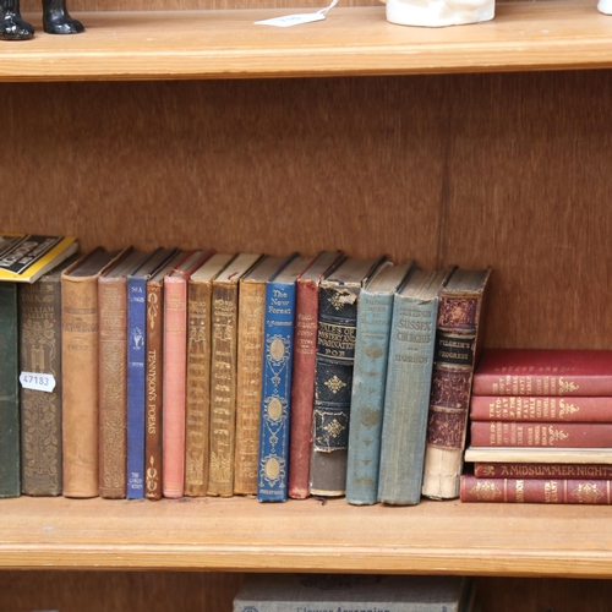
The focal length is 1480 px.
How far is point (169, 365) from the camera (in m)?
1.086
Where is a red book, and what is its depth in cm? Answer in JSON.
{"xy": [305, 370], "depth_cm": 108.0}
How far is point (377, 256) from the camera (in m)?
1.172
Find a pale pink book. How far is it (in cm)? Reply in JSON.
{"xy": [176, 371], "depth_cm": 108.6}
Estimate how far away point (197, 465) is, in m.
1.101
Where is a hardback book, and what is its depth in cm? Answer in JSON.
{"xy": [138, 370], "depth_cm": 108.5}
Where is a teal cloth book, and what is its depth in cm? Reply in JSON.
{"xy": [277, 381], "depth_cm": 107.7}
